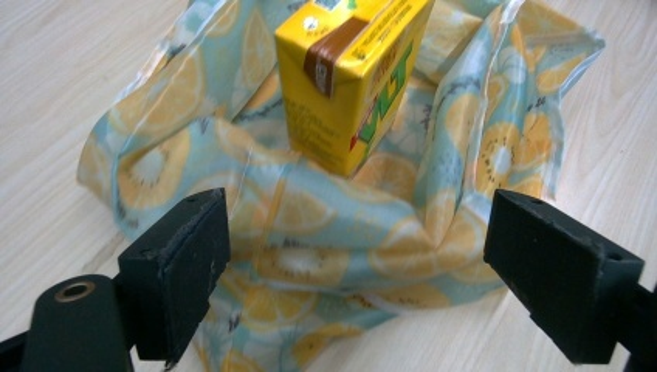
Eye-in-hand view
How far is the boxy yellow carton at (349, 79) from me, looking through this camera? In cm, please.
12.5 cm, roughly.
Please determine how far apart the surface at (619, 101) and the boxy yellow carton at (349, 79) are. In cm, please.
The distance is about 24.7 cm.
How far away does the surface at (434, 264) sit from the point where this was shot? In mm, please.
132 mm.
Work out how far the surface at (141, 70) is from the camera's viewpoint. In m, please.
Maybe 0.250 m.
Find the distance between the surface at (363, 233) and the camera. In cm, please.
Close to 12.7 cm.
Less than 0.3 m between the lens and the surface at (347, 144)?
Yes
